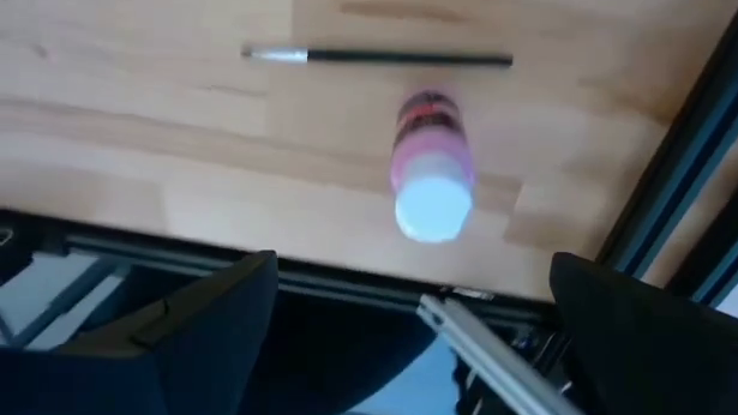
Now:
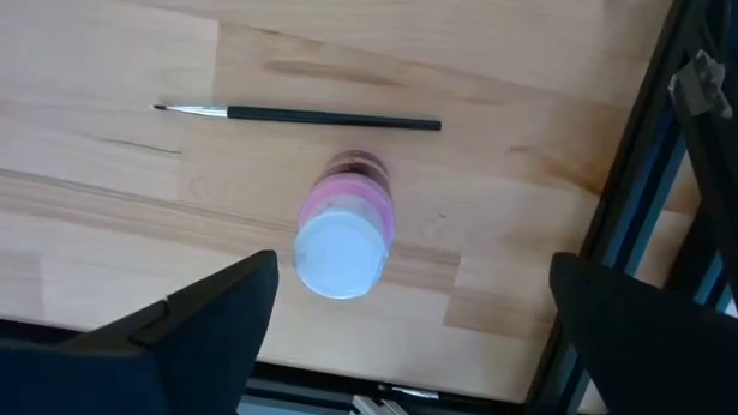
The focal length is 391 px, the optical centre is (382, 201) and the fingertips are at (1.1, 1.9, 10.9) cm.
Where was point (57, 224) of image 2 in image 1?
[168, 159]
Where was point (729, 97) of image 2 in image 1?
out of view
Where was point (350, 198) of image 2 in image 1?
[439, 158]
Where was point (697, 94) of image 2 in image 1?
out of view
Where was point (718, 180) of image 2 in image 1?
out of view
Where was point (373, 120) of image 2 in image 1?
[447, 58]
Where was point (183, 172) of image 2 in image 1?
[268, 112]
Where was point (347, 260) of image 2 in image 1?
[439, 215]
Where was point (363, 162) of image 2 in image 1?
[440, 109]
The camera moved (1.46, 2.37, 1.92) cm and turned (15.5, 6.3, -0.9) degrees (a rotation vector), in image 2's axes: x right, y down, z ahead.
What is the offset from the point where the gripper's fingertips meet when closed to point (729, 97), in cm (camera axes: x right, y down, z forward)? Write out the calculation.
Match in image 1: out of view, so can't triangulate
Depth by eye ~ 14.5 cm
Right of the camera = (x - centre x) * depth / focal length = (729 - 382) * 14.5 / 391 = 12.9 cm
Down from the camera = (y - centre y) * depth / focal length = (97 - 201) * 14.5 / 391 = -3.9 cm
Offset = (right, down, depth) - fingertips = (12.9, -3.9, 14.5) - (1.1, 1.9, 10.9) = (11.8, -5.8, 3.6) cm
Between the fingers? no
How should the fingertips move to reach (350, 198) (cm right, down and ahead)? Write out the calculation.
Match in image 1: (439, 158)
Lens distortion: small
With the camera's turn undone = (439, 158) rotated by (-15.5, -6.3, 0.9) degrees = (395, 265)
Parallax in y = 265 - 198 = 67 px
Pixels from centre = 265 - 201 = 64 px
Depth = (focal length * move down - pixels from centre * move ahead) / parallax = (391 * 2.37 - 64 * 1.92) / 67 = (926.67 - 122.88) / 67 = 803.79 / 67 = 12.0 cm
Right of the camera = (x - centre x) * depth / focal length = (350 - 382) * 12.0 / 391 = -1.0 cm
Down from the camera = (y - centre y) * depth / focal length = (198 - 201) * 12.0 / 391 = -0.1 cm
Offset = (right, down, depth) - fingertips = (-1.0, -0.1, 12.0) - (1.1, 1.9, 10.9) = (-2.1, -2.0, 1.1) cm
Between the fingers? no
